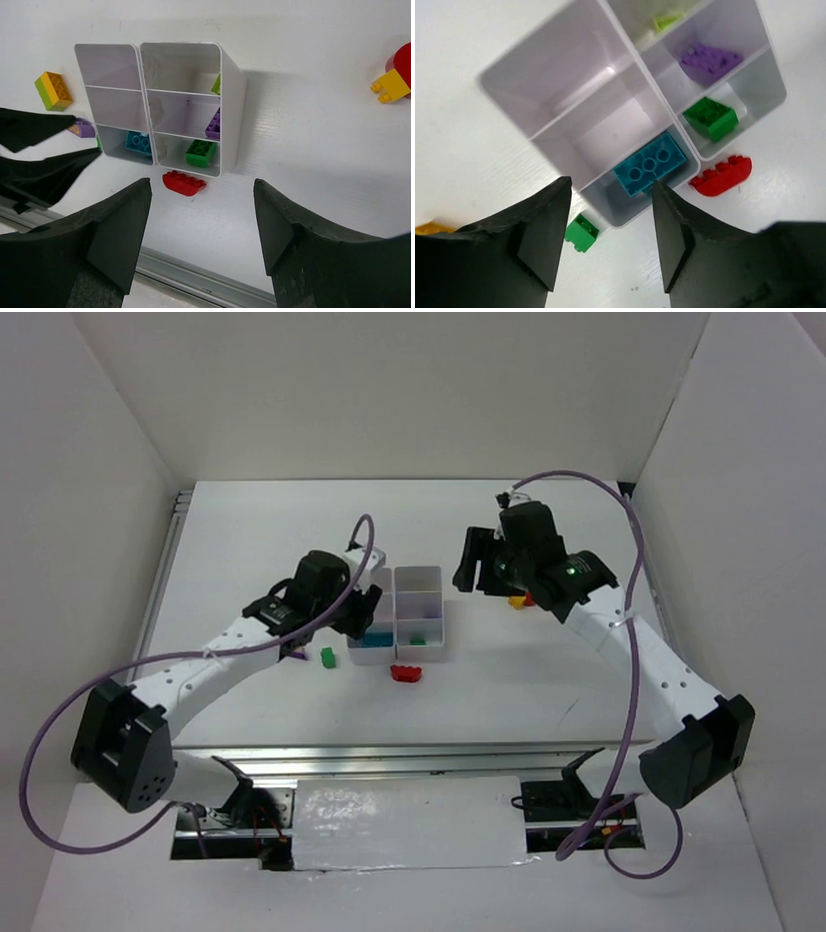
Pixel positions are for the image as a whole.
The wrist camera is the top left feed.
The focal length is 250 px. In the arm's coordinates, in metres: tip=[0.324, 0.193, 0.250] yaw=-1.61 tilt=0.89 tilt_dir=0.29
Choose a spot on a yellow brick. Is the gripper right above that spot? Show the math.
Yellow brick: at (389, 87)
Going straight down, the gripper lands at: (268, 159)
Error right in the image ≈ 0.140 m
Error up in the image ≈ 0.088 m
Image right, in the arm's axes = (cos(yaw), sin(yaw)) = (cos(-1.61), sin(-1.61)) = (-0.039, -0.999)
Image up, in the arm's axes = (-sin(yaw), cos(yaw)) = (0.999, -0.039)
Move = error right · image right + error up · image up = 0.140 · (-0.039, -0.999) + 0.088 · (0.999, -0.039) = (0.082, -0.143) m
New position = tip + move = (0.324, 0.193) + (0.082, -0.143) = (0.406, 0.050) m
Distance to move = √(0.082² + (-0.143)²) = 0.165 m
Lined up (within 0.02 m)? 0.165 ≥ 0.02, so no
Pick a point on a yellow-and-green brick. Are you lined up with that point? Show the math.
Yellow-and-green brick: at (54, 91)
Going straight down, the gripper lands at: (268, 159)
Error right in the image ≈ -0.383 m
Error up in the image ≈ 0.117 m
Image right, in the arm's axes = (cos(yaw), sin(yaw)) = (cos(-1.61), sin(-1.61)) = (-0.039, -0.999)
Image up, in the arm's axes = (-sin(yaw), cos(yaw)) = (0.999, -0.039)
Move = error right · image right + error up · image up = -0.383 · (-0.039, -0.999) + 0.117 · (0.999, -0.039) = (0.132, 0.378) m
New position = tip + move = (0.324, 0.193) + (0.132, 0.378) = (0.456, 0.571) m
Distance to move = √(0.132² + 0.378²) = 0.400 m
Lined up (within 0.02 m)? 0.400 ≥ 0.02, so no
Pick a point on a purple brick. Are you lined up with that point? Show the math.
Purple brick: at (83, 128)
Going straight down, the gripper lands at: (268, 159)
Error right in the image ≈ -0.324 m
Error up in the image ≈ 0.047 m
Image right, in the arm's axes = (cos(yaw), sin(yaw)) = (cos(-1.61), sin(-1.61)) = (-0.039, -0.999)
Image up, in the arm's axes = (-sin(yaw), cos(yaw)) = (0.999, -0.039)
Move = error right · image right + error up · image up = -0.324 · (-0.039, -0.999) + 0.047 · (0.999, -0.039) = (0.060, 0.322) m
New position = tip + move = (0.324, 0.193) + (0.060, 0.322) = (0.384, 0.515) m
Distance to move = √(0.060² + 0.322²) = 0.328 m
Lined up (within 0.02 m)? 0.328 ≥ 0.02, so no
